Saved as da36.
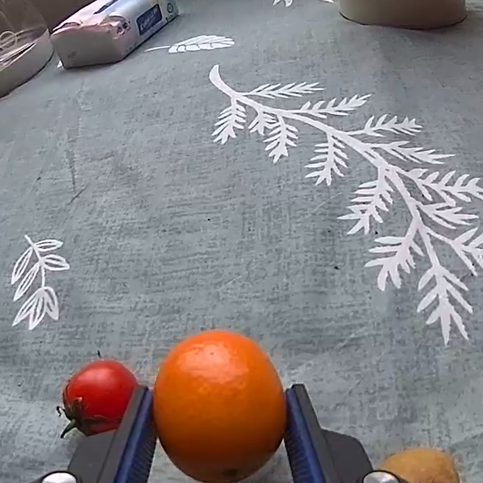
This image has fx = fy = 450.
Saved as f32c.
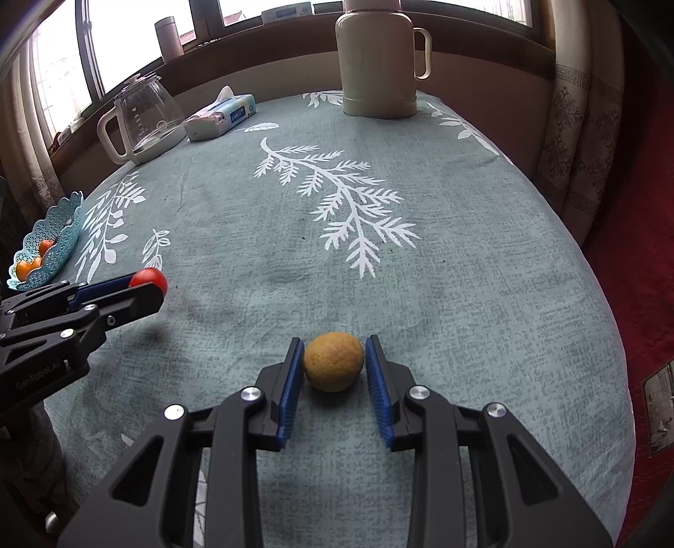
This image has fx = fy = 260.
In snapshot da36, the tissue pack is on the left.
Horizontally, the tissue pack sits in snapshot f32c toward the left.
